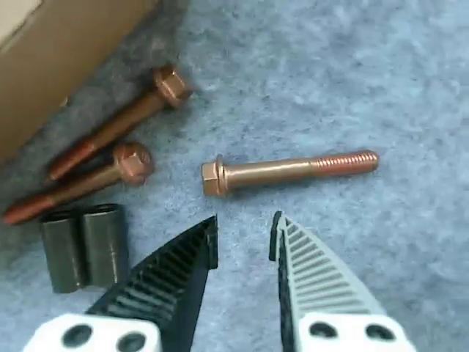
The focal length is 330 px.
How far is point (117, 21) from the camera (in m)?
0.125
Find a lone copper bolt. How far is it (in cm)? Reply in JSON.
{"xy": [289, 170], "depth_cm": 13.6}
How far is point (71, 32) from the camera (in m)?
0.107
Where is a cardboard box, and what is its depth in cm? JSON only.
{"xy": [59, 51], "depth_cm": 11.1}
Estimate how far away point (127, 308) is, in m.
0.084
